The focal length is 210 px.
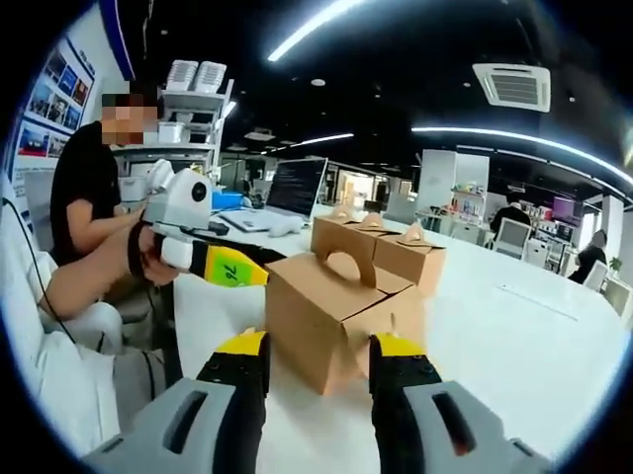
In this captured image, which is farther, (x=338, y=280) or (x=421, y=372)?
(x=338, y=280)

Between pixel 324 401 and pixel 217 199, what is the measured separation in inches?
43.19

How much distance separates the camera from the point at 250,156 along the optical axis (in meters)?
5.50

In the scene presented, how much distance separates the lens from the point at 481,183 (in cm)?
289.7

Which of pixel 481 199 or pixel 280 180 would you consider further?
pixel 481 199

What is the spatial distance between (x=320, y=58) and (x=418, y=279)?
308.3 cm

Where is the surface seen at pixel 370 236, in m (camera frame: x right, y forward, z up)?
(0.088, 0.356, 0.002)

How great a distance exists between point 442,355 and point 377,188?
214.09 inches

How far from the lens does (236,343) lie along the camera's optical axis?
0.09 meters

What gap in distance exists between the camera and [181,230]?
0.18m

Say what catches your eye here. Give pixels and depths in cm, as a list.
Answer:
- laptop screen [294, 187]: 83.8 cm

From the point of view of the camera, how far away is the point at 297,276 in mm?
157

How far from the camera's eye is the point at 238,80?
2663mm

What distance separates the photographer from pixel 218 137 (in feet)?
5.64

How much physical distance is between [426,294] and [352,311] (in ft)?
0.82

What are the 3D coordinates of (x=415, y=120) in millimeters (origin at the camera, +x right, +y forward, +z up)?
(1942, 3409, 2367)

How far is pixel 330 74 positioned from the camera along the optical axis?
2462mm
